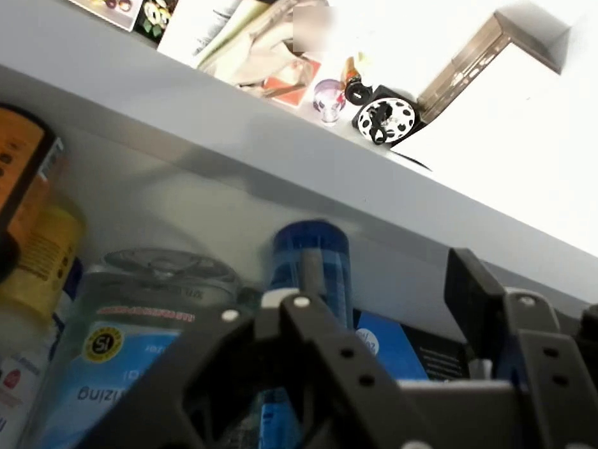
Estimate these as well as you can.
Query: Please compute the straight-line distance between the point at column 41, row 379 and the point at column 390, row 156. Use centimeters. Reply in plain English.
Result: The vector from the point at column 41, row 379 to the point at column 390, row 156 has a length of 75.9 cm.
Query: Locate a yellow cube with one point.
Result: There isn't a yellow cube in this view.
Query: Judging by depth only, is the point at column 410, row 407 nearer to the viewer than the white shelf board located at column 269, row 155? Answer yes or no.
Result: yes
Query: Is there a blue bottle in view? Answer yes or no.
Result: yes
